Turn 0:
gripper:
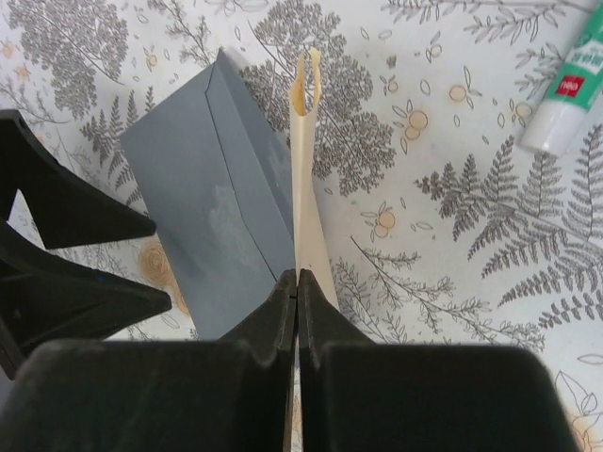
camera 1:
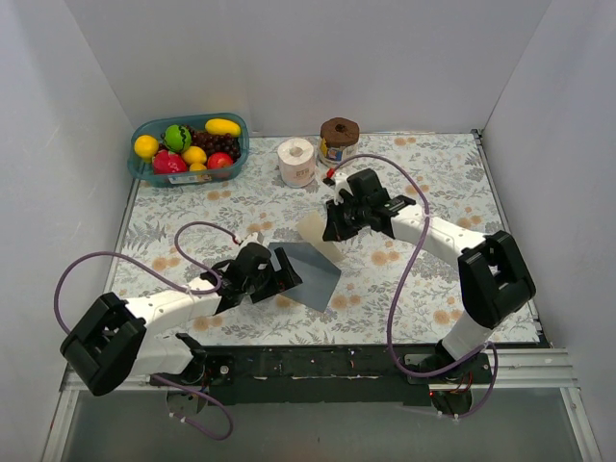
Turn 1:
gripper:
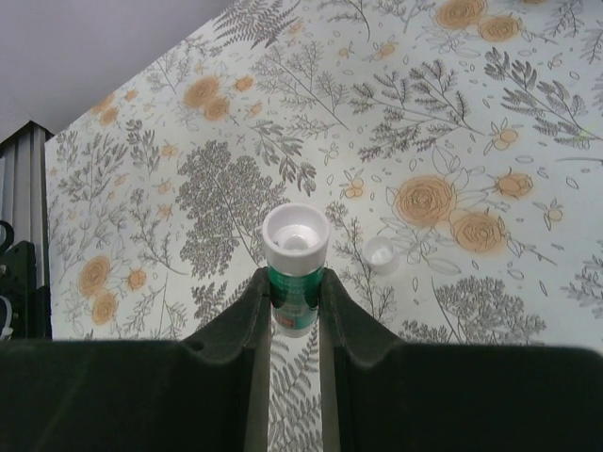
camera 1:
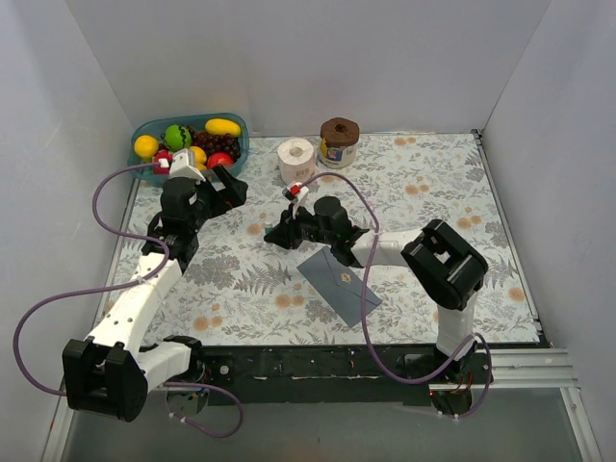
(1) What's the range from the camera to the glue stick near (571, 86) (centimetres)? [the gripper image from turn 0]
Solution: 16.4 cm
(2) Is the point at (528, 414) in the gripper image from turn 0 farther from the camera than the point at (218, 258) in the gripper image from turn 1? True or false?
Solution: false
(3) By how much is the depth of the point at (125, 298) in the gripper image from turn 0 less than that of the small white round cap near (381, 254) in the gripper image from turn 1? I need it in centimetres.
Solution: 3.3 cm
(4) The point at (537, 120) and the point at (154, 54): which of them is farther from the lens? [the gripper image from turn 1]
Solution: the point at (154, 54)
